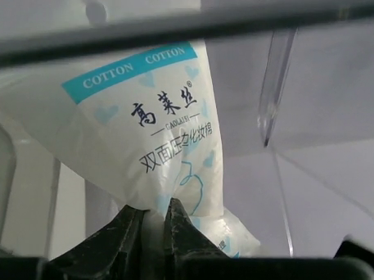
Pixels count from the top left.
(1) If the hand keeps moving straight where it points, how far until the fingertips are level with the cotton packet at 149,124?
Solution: 13 mm
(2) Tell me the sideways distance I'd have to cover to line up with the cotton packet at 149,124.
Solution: Left 2 mm
